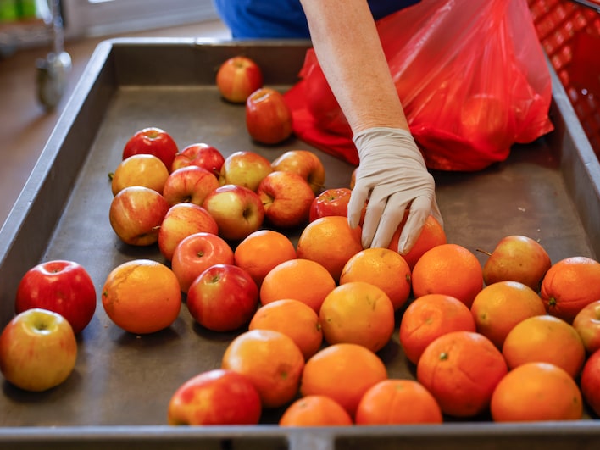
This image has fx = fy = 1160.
the orange at pixel (536, 395) camera range = 38.6 inches
farther one between the white latex glove and the red apple at pixel (215, 400) = the white latex glove
camera depth of point (375, 323) = 42.2 inches
distance from camera to point (365, 309) = 42.2 inches
